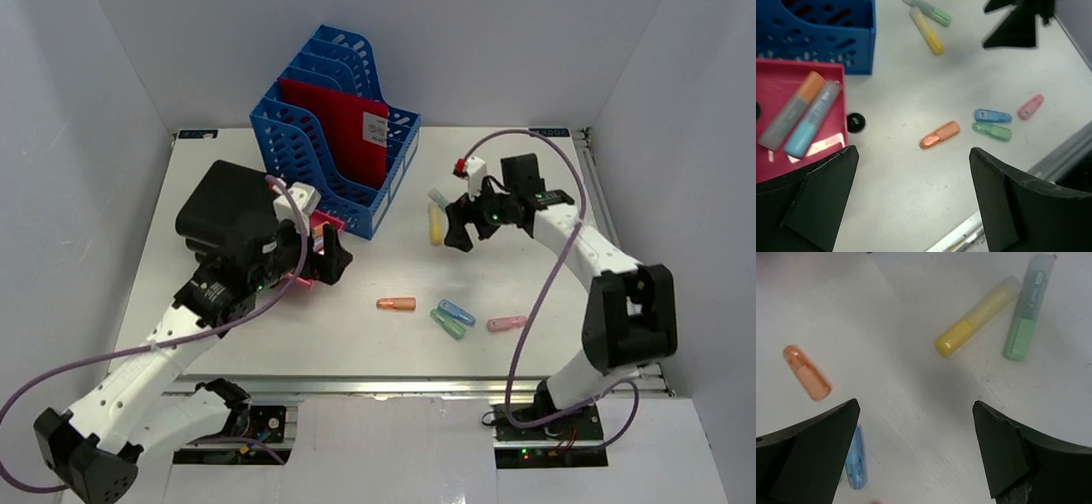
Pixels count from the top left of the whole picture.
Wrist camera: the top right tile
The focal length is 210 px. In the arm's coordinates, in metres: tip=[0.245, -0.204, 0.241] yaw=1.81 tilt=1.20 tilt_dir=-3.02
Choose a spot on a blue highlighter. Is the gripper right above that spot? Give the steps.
Blue highlighter: pixel (811, 123)
Spot straight below the gripper: (879, 173)
Error right in the image ≈ -0.101 m
Error up in the image ≈ 0.057 m
Image right, in the arm's axes = (cos(yaw), sin(yaw)) = (cos(1.81), sin(1.81)) = (-0.237, 0.972)
Image up, in the arm's axes = (-sin(yaw), cos(yaw)) = (-0.972, -0.237)
Move = error right * image right + error up * image up = -0.101 * (-0.237, 0.972) + 0.057 * (-0.972, -0.237) = (-0.031, -0.112) m
New position = tip + move = (0.245, -0.204) + (-0.031, -0.112) = (0.214, -0.316) m
Distance to move = sqrt((-0.031)^2 + (-0.112)^2) = 0.116 m
Lined up (within 0.02 m)? 0.116 >= 0.02, so no
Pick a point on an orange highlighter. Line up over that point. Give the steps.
Orange highlighter: pixel (792, 107)
Spot straight below the gripper: (879, 173)
Error right in the image ≈ -0.127 m
Error up in the image ≈ 0.077 m
Image right, in the arm's axes = (cos(yaw), sin(yaw)) = (cos(1.81), sin(1.81)) = (-0.237, 0.972)
Image up, in the arm's axes = (-sin(yaw), cos(yaw)) = (-0.972, -0.237)
Move = error right * image right + error up * image up = -0.127 * (-0.237, 0.972) + 0.077 * (-0.972, -0.237) = (-0.045, -0.142) m
New position = tip + move = (0.245, -0.204) + (-0.045, -0.142) = (0.200, -0.346) m
Distance to move = sqrt((-0.045)^2 + (-0.142)^2) = 0.149 m
Lined up already (within 0.02 m)? 0.149 >= 0.02, so no
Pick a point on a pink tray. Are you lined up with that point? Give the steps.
Pink tray: pixel (787, 79)
Spot straight below the gripper: (879, 173)
Error right in the image ≈ -0.143 m
Error up in the image ≈ 0.121 m
Image right, in the arm's axes = (cos(yaw), sin(yaw)) = (cos(1.81), sin(1.81)) = (-0.237, 0.972)
Image up, in the arm's axes = (-sin(yaw), cos(yaw)) = (-0.972, -0.237)
Move = error right * image right + error up * image up = -0.143 * (-0.237, 0.972) + 0.121 * (-0.972, -0.237) = (-0.084, -0.168) m
New position = tip + move = (0.245, -0.204) + (-0.084, -0.168) = (0.161, -0.372) m
Distance to move = sqrt((-0.084)^2 + (-0.168)^2) = 0.188 m
Lined up (within 0.02 m)? 0.188 >= 0.02, so no
